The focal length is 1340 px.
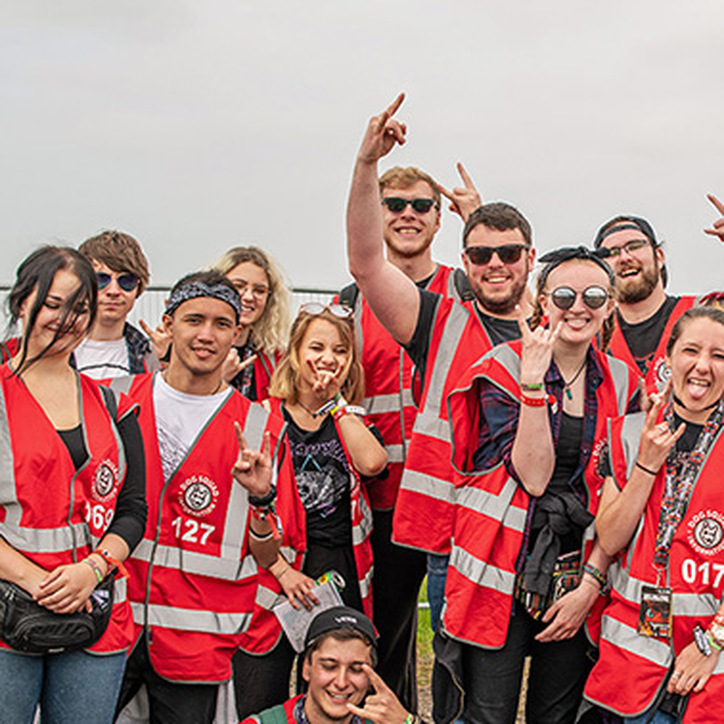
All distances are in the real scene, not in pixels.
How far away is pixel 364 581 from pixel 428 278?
1393mm

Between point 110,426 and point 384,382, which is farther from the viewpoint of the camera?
point 384,382

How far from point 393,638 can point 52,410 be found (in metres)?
1.84

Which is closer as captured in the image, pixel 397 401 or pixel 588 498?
pixel 588 498

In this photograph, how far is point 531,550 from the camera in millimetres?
4514

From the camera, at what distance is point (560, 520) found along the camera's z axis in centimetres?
454

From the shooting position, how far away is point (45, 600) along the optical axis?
156 inches

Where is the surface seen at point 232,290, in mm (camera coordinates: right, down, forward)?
(-456, -251, 4780)

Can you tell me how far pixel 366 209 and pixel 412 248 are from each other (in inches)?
39.9

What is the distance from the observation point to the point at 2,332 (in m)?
4.60

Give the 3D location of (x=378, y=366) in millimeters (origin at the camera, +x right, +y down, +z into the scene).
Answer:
(68, 21, 5493)

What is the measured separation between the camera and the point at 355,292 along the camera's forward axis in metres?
5.93

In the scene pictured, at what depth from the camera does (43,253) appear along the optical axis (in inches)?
167

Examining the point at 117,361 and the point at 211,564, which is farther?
the point at 117,361

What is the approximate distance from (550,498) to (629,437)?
35cm

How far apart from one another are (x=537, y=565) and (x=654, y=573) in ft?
1.32

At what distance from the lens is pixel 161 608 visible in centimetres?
461

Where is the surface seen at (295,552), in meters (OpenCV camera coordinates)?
(-0.24, 0.69, 4.83)

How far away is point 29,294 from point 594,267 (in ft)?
6.09

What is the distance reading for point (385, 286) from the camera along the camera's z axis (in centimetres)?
484

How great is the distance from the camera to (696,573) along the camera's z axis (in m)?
4.24
